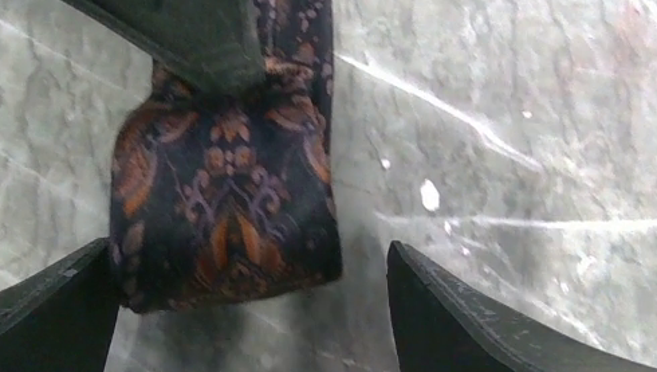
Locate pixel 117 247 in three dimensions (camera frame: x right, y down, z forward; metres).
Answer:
(-0.044, 0.013, 0.118)

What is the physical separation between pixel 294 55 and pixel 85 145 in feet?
0.221

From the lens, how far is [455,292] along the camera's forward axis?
109 mm

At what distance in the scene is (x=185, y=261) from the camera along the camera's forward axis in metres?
0.117

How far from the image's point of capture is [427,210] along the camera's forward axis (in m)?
0.168

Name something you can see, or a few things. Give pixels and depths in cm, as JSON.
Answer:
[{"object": "small roll", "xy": [227, 196], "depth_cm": 11.7}]

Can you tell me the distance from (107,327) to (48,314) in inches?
1.47

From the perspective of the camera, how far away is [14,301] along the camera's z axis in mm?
94

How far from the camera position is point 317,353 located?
0.159 metres

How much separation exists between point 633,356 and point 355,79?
10.8cm

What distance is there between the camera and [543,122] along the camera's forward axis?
17.5 cm

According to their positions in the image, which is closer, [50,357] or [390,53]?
[50,357]

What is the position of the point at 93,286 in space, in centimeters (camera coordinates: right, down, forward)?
(-5.2, 2.2, 12.3)

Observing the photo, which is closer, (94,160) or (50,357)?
(50,357)

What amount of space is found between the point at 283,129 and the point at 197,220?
0.026m

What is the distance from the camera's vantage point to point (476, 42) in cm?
17.9

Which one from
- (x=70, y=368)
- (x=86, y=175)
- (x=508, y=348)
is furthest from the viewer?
(x=86, y=175)

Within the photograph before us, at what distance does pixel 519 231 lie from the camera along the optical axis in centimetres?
16.9
